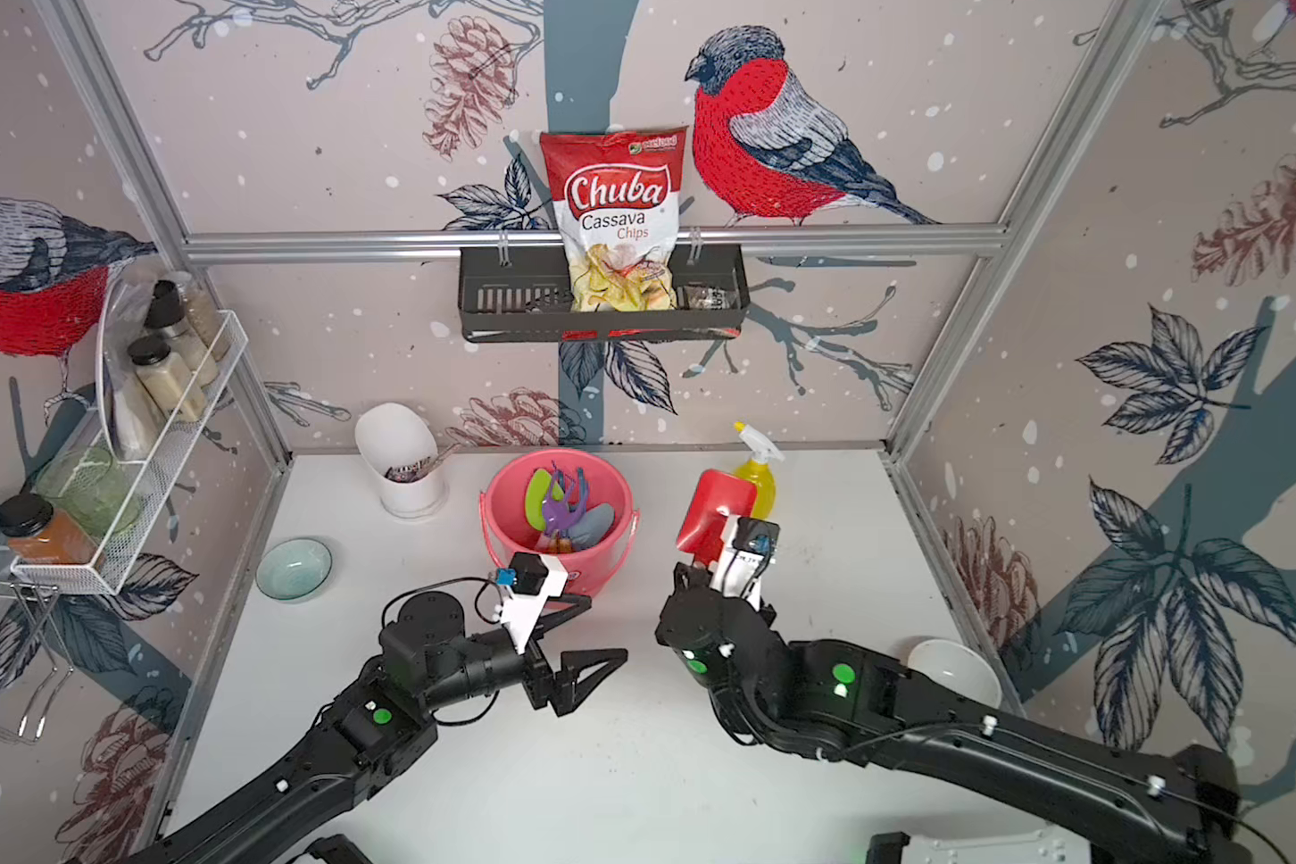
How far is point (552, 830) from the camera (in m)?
0.807
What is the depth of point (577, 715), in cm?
62.8
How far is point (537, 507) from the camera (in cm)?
100.0
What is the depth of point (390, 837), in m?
0.812
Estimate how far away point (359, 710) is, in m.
0.565
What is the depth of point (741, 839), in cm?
80.1
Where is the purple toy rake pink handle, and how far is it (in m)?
(565, 502), 0.983 m
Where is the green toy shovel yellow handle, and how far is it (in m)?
(534, 496), 0.998 m
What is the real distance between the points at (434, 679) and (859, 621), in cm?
71.7
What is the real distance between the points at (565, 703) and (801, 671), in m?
0.220
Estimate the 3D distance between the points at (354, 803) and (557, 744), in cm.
40.2
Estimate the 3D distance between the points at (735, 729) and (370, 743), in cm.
30.4
